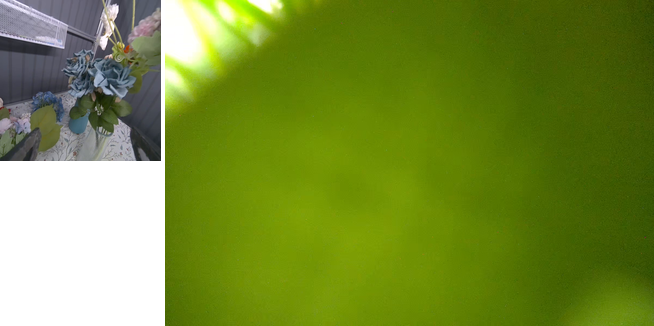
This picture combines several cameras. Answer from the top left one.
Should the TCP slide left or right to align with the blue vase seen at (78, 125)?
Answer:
I'm going with left.
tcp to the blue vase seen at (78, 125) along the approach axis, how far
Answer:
Still 9.6 in.
